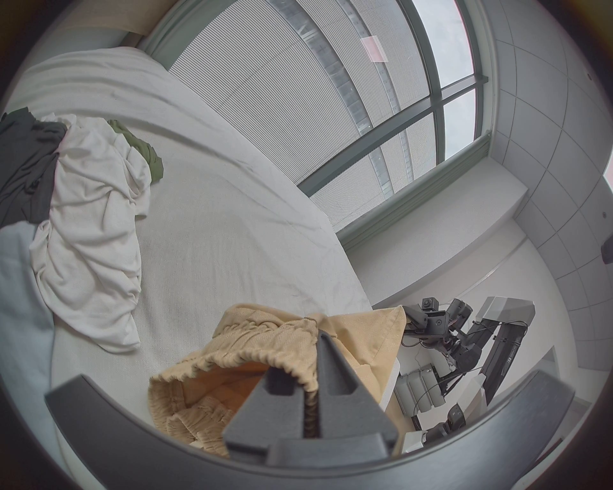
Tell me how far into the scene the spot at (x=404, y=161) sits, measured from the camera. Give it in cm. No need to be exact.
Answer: It's about 150 cm away.
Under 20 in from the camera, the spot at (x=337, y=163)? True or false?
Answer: false
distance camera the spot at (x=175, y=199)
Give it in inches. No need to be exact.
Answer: Approximately 10 in.
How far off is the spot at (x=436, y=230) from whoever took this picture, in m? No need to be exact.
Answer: 1.67 m, roughly.
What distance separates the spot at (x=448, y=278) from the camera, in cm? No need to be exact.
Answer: The depth is 192 cm.
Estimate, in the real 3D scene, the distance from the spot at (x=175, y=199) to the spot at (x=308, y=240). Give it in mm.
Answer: That's roughly 545 mm.
